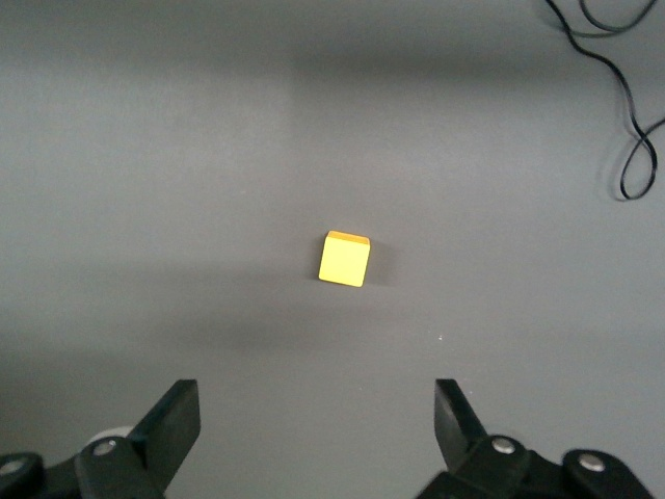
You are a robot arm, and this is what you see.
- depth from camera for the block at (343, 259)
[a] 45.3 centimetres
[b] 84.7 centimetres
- a
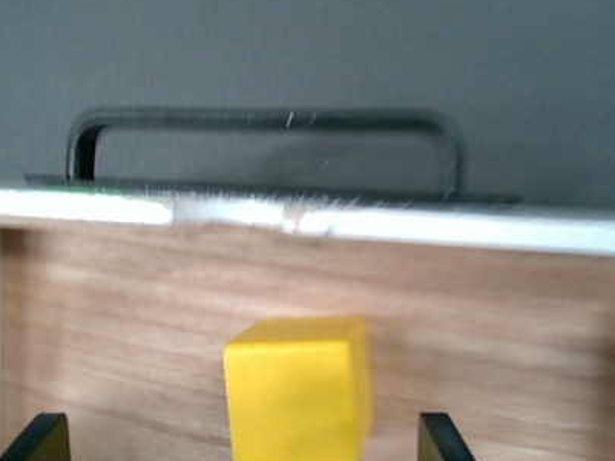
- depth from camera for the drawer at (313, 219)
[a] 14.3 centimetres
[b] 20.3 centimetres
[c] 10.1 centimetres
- b
